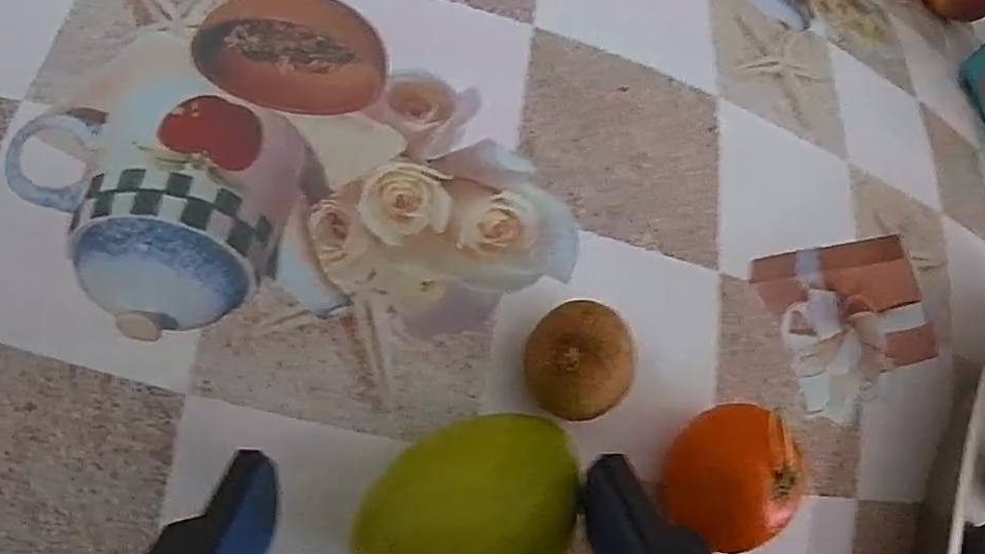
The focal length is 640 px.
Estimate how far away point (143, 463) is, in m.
0.13
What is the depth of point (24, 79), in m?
0.14
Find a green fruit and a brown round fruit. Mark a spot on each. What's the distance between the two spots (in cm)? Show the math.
Green fruit: pixel (461, 535), depth: about 10.5 cm
Brown round fruit: pixel (577, 357), depth: about 13.2 cm
Gap in the image plane: about 3.8 cm
Depth gap = 13.2 - 10.5 = 2.7 cm
Total distance = sqrt(gap in the image plane^2 + depth gap^2) = sqrt(3.8^2 + 2.7^2) = 4.7 cm
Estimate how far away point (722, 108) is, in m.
0.19
